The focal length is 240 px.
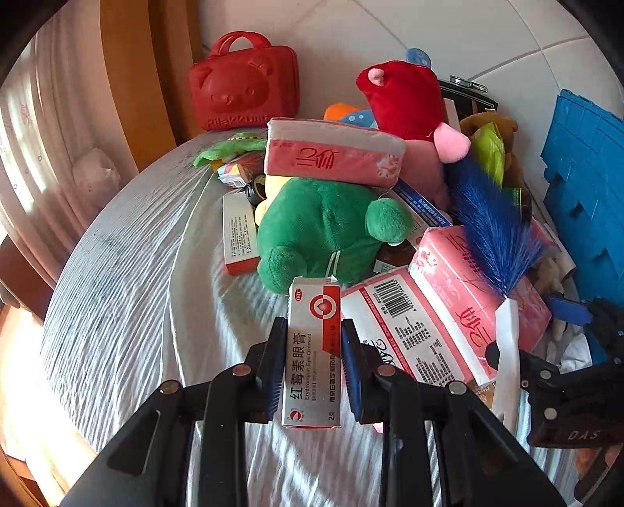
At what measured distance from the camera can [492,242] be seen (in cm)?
13.3

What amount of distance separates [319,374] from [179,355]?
16.5 centimetres

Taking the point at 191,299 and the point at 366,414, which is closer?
the point at 366,414

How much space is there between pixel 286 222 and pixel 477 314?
6.08 inches

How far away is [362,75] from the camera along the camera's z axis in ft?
0.71

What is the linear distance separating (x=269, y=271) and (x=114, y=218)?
415 millimetres

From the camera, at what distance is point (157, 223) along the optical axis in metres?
0.33

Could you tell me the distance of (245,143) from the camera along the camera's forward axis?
0.31 meters

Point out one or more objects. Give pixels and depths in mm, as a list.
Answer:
- ointment box [314, 351]: 105 mm

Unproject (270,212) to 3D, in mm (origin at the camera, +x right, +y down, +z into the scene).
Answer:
(-35, -45, 204)

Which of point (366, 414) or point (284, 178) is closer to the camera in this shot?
point (366, 414)

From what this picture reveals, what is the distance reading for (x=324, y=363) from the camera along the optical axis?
103 millimetres

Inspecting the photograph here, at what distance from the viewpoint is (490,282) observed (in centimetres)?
12.6

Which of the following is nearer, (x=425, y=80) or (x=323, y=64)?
(x=425, y=80)

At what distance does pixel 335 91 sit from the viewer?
54.4 cm

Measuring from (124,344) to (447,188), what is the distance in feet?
1.33

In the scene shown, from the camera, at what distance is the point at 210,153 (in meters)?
0.30

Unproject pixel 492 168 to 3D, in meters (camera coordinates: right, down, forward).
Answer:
(0.208, -0.110, 0.200)
